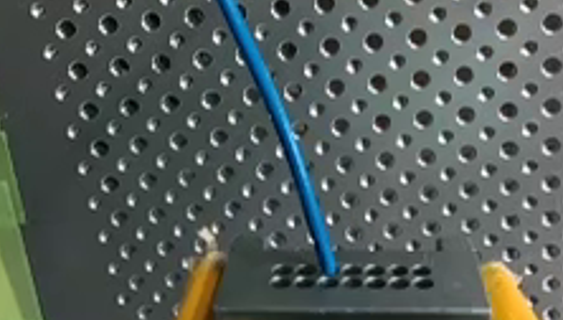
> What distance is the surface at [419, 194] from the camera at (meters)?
approx. 0.378 m
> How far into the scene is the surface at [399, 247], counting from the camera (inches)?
approx. 15.5 in
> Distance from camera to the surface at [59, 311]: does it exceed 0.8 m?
no
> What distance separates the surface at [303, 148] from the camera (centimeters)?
approx. 37.5 cm
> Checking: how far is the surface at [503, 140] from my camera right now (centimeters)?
approx. 36.1 cm
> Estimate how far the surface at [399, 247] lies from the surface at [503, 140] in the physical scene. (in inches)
approx. 3.1 in
